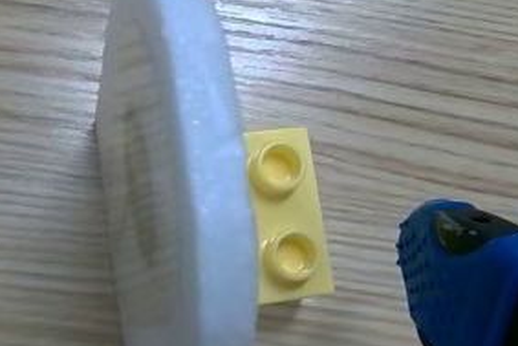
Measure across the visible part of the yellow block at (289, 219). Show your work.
Real size ≈ 3.3 cm
Edges: (282, 131), (296, 298)
Size in pixels = √((296 − 282)² + (298 − 131)²) = 168 px
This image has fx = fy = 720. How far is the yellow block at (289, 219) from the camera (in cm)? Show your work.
Distance = focal length × real size / size in pixels = 720 × 3.3 / 168 = 14.1 cm
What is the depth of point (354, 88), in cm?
17.1
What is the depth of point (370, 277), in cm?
16.3
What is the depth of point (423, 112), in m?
0.173
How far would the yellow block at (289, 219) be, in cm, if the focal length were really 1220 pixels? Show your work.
Distance = focal length × real size / size in pixels = 1220 × 3.3 / 168 = 24.0 cm
